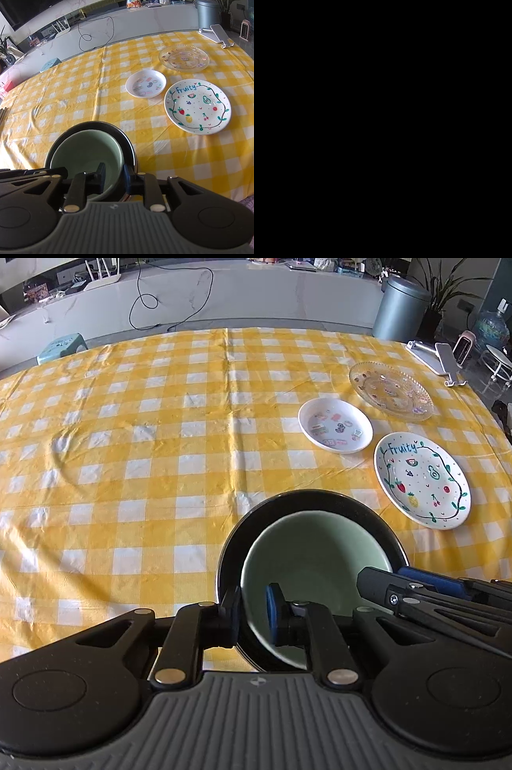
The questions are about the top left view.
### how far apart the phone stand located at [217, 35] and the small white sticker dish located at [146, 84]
The 3D distance between the phone stand located at [217, 35] and the small white sticker dish located at [146, 84] comes to 33.8cm.

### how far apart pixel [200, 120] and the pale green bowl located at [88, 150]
The 3D distance between pixel [200, 120] and the pale green bowl located at [88, 150] comes to 20.4cm.

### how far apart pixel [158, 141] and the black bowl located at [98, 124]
The 3D distance between pixel [158, 141] and the black bowl located at [98, 124] comes to 12.8cm.

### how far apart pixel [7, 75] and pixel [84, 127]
The 3D distance between pixel [7, 75] and pixel [84, 127] comes to 218.5cm.

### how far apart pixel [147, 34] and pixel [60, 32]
The 3D distance between pixel [147, 34] and pixel [60, 32] comes to 96.7cm.

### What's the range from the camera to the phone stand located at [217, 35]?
The depth of the phone stand located at [217, 35] is 35.1cm.

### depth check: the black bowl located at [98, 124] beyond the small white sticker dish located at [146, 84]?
no

